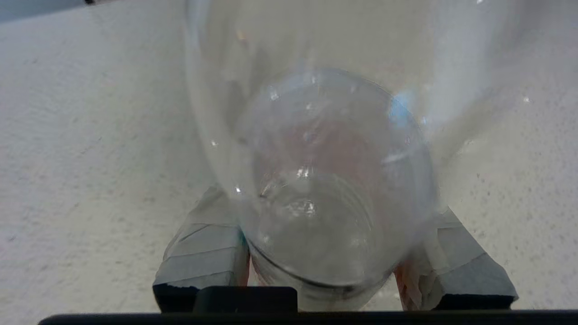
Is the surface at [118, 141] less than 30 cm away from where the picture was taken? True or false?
true
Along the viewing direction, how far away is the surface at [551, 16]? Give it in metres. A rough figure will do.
0.30 m
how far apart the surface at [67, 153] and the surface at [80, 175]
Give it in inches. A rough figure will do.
1 in
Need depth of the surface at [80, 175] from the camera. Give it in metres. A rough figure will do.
0.20 m
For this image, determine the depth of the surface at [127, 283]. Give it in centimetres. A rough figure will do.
17 cm
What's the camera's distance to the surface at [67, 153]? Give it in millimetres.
208 mm
